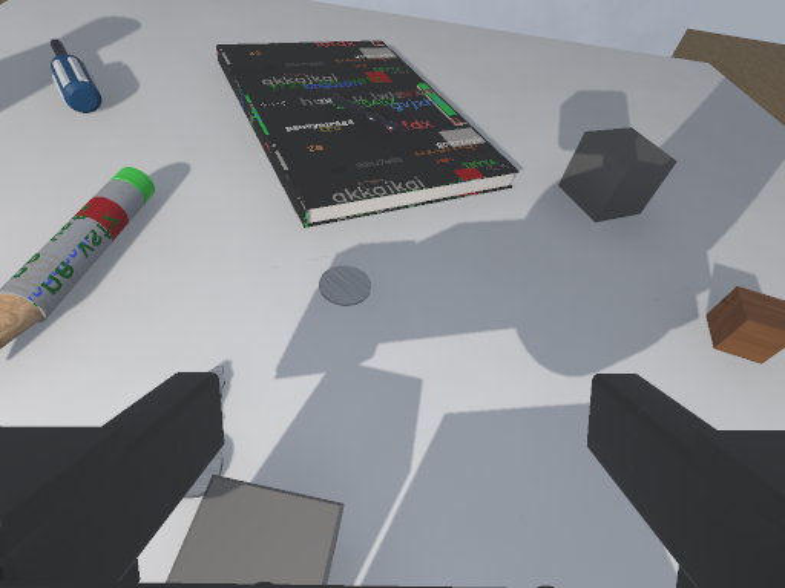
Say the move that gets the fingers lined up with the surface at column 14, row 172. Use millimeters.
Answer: left 208 mm / up 78 mm
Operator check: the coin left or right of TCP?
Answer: left
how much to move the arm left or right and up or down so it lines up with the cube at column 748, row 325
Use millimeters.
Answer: right 163 mm / up 4 mm
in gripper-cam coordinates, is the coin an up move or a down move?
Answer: up
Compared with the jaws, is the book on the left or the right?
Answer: left
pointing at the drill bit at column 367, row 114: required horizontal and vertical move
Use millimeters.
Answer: left 25 mm / up 122 mm
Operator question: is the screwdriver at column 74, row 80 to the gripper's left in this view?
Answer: yes
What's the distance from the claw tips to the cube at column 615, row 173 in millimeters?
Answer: 214 mm
